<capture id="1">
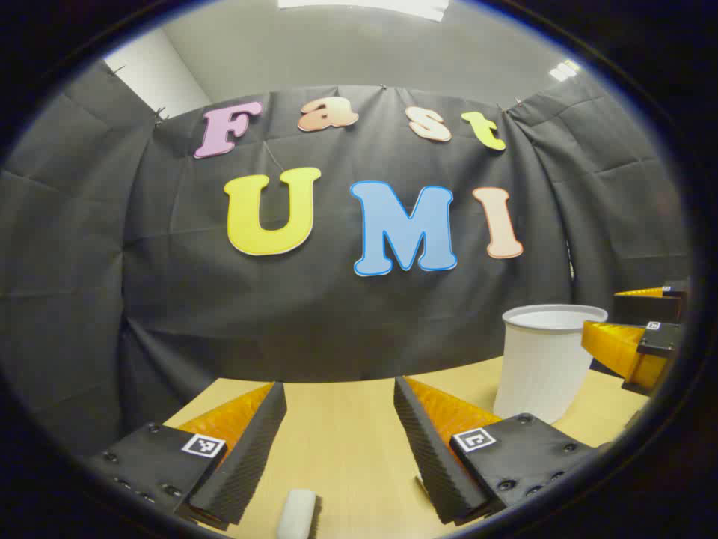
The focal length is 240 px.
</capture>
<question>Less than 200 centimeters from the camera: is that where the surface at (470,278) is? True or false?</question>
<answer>true</answer>
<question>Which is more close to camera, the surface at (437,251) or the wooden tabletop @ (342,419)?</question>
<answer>the wooden tabletop @ (342,419)</answer>
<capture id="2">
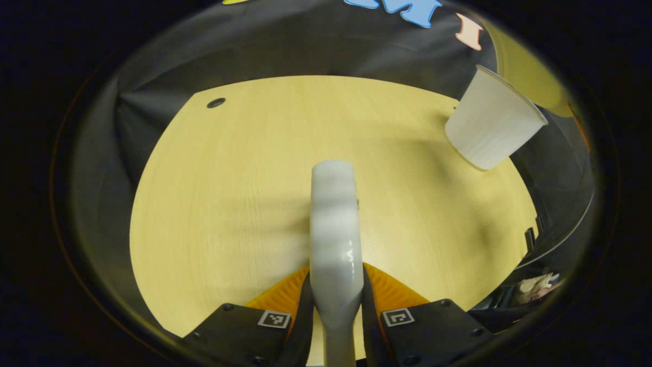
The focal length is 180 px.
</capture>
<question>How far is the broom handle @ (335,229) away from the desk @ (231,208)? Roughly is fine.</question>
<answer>around 17 centimeters</answer>
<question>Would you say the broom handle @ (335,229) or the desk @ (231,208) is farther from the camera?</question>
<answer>the desk</answer>
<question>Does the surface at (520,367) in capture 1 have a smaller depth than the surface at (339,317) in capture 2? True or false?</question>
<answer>false</answer>
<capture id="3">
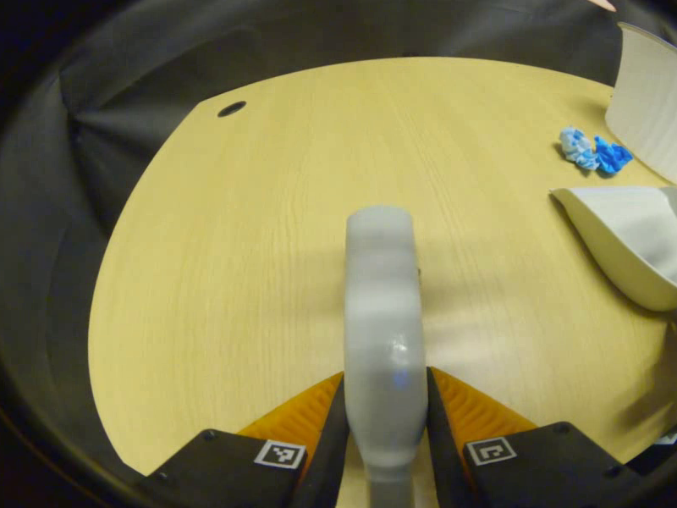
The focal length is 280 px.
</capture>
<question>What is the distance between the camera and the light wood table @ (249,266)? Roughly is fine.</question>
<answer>around 20 centimeters</answer>
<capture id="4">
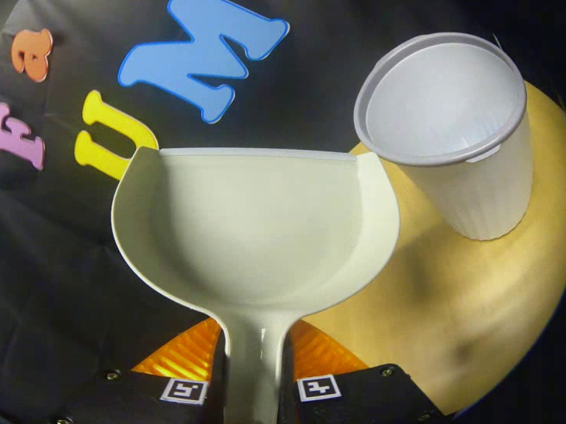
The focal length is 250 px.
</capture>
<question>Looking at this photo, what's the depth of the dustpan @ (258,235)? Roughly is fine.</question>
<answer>around 16 centimeters</answer>
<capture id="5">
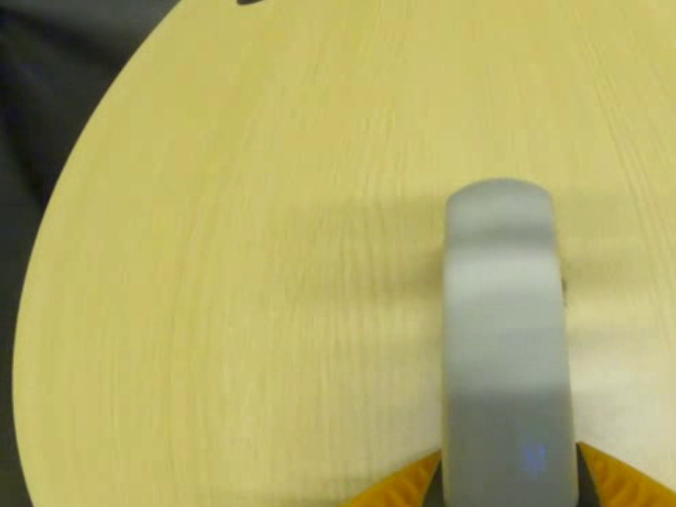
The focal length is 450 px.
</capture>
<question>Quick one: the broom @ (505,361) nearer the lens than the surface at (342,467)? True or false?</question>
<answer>true</answer>
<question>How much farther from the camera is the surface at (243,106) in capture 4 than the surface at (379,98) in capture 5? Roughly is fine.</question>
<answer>24 centimeters</answer>
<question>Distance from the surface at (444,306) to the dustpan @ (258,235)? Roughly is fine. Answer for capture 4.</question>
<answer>around 29 centimeters</answer>
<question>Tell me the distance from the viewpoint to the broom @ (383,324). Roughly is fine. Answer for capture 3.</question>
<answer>around 11 centimeters</answer>
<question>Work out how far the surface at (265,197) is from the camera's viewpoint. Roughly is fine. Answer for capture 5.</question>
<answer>around 24 centimeters</answer>
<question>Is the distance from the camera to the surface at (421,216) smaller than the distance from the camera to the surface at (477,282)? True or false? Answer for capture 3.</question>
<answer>false</answer>
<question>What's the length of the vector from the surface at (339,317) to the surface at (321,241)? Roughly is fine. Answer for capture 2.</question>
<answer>around 7 centimeters</answer>
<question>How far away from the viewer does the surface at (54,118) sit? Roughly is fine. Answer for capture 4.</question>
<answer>around 39 centimeters</answer>
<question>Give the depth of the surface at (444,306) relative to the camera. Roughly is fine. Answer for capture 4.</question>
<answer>around 27 centimeters</answer>
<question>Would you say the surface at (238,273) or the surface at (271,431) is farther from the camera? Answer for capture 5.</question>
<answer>the surface at (238,273)</answer>
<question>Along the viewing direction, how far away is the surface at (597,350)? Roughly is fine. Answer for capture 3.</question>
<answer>around 11 centimeters</answer>
